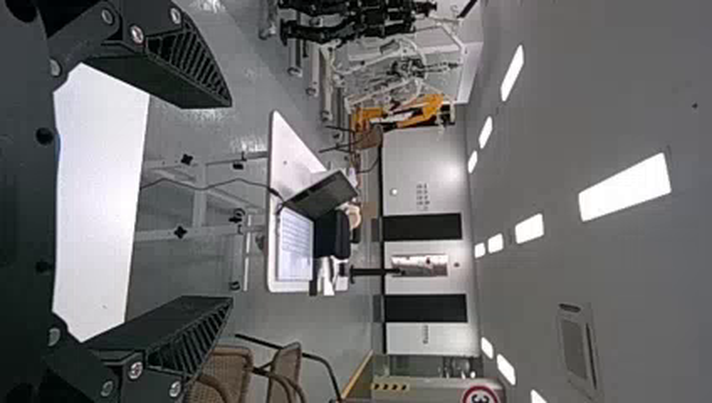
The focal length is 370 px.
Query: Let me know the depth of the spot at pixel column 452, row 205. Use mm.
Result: ~7754 mm
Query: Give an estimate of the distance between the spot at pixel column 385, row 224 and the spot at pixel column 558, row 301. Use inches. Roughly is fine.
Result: ~169 in
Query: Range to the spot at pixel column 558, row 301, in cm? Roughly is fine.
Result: ~395 cm
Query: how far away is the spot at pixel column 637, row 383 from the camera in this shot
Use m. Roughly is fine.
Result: ~2.54 m
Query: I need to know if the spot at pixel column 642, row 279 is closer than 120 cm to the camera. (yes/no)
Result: No
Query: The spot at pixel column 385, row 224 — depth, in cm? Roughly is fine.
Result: ~789 cm
